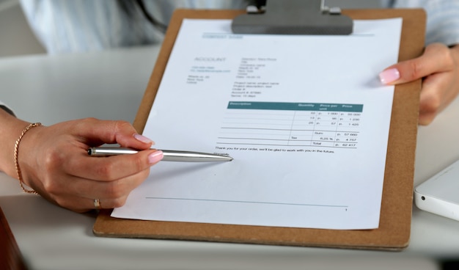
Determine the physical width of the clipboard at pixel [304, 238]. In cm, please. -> around 25.7 centimeters
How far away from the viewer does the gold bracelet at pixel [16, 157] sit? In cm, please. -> around 79.4 centimeters
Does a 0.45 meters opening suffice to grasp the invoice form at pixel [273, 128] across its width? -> yes
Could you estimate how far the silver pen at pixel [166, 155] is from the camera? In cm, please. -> around 74.2 centimeters
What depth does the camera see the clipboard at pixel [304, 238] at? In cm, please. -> around 70.2 centimeters
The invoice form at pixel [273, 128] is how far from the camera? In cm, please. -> around 78.2 centimeters
